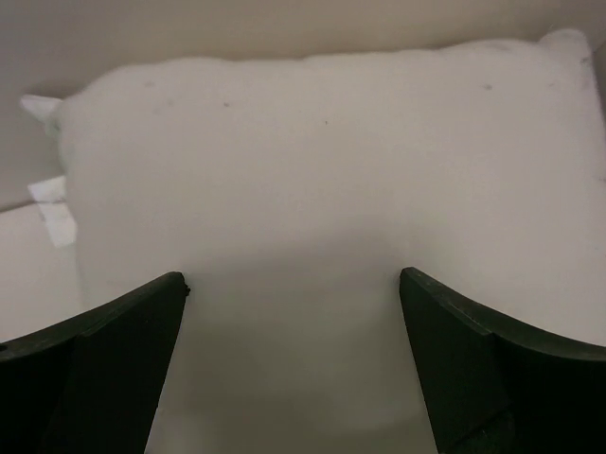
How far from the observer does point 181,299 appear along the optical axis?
144mm

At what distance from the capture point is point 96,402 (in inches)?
3.36

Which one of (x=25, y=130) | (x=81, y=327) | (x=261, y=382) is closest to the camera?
(x=81, y=327)

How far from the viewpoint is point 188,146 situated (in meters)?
0.172

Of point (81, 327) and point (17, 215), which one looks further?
point (17, 215)

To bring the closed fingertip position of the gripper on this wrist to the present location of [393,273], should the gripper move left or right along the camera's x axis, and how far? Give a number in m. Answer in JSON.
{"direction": "right", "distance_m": 0.042}

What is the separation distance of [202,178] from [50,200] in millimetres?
166

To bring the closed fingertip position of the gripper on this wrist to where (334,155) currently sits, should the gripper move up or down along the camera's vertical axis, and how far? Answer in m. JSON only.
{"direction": "up", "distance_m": 0.053}

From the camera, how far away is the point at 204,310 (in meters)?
0.158

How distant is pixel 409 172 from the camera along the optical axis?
0.555 ft

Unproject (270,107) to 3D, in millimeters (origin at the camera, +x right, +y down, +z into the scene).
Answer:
(-17, -58, 177)

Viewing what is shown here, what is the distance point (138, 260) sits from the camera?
0.537ft

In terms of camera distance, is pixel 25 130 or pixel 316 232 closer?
pixel 316 232

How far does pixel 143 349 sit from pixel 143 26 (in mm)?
154

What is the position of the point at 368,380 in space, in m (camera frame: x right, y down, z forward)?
(0.026, 0.064, 0.156)

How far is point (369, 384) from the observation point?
15.6cm

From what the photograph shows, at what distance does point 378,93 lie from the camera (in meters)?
0.181

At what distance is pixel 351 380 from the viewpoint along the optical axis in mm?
155

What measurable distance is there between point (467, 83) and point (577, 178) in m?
0.070

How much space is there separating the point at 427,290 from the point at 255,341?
7.6cm

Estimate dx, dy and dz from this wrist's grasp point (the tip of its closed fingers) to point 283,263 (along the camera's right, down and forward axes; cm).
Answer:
(-0.4, -0.5, 0.8)

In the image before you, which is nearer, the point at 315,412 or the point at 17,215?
the point at 315,412

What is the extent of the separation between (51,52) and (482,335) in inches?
8.69

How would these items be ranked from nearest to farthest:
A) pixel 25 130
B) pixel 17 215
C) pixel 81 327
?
pixel 81 327 < pixel 25 130 < pixel 17 215

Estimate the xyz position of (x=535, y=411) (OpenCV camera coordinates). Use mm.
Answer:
(39, 31, 62)

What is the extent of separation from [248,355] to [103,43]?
0.547 feet

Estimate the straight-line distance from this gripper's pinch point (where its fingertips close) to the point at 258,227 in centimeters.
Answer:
2.8
